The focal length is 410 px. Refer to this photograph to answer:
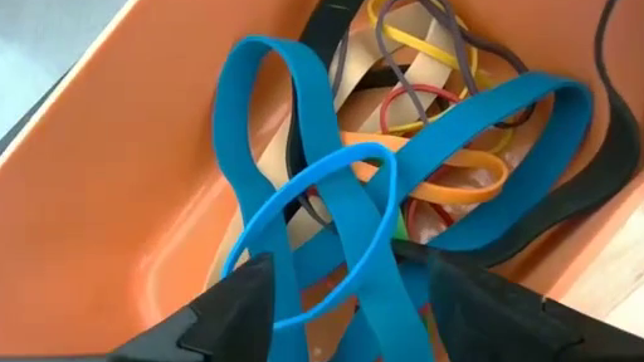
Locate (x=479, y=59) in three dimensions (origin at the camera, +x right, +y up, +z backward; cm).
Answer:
(5.9, 4.6, -15.5)

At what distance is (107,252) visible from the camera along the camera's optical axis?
0.532ft

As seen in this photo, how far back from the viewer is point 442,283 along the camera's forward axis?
95 millimetres

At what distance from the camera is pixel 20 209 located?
5.07 inches

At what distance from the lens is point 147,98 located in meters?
0.14

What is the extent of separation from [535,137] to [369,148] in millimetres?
68

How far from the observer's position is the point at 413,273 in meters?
0.14

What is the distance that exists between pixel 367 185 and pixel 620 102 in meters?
0.08

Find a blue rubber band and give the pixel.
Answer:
(337, 200)

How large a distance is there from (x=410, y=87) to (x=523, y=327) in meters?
0.10

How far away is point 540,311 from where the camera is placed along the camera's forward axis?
7.0cm

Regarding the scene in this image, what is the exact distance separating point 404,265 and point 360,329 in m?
0.03

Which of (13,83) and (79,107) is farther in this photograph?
(13,83)

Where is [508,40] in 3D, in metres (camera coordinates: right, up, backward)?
(0.067, 0.050, -0.149)

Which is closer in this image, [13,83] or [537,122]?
[537,122]

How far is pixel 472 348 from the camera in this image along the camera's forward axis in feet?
0.27

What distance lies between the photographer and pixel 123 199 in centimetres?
15.7

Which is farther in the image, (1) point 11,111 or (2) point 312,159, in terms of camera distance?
(1) point 11,111
